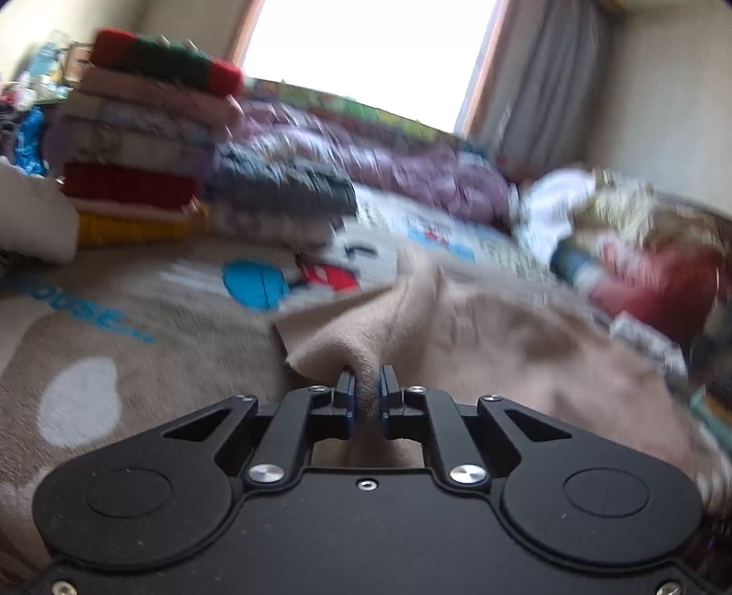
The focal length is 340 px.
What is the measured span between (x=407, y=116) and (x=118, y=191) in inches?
68.69

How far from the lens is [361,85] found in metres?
1.70

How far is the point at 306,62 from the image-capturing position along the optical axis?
1598 millimetres

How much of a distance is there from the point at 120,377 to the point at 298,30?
81.41 inches

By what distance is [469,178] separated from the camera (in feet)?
5.30

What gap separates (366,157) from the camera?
1519mm

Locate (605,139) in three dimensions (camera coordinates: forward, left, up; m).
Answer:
(1.606, -1.495, 0.980)

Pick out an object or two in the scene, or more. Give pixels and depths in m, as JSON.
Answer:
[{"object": "pinkish-beige fleece garment", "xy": [481, 330], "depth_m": 0.405}, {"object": "cartoon-print blanket", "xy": [137, 321], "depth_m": 0.247}]

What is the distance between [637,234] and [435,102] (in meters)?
1.48

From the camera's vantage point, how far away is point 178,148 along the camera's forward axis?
1.077 ft

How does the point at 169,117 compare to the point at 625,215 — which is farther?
the point at 625,215

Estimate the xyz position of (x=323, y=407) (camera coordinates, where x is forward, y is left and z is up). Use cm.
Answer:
(10.7, 1.5, -3.6)

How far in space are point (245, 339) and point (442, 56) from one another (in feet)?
6.83

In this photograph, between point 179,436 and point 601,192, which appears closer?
point 179,436

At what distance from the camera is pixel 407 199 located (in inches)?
60.30

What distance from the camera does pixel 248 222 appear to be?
0.47 meters

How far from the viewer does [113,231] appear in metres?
0.34
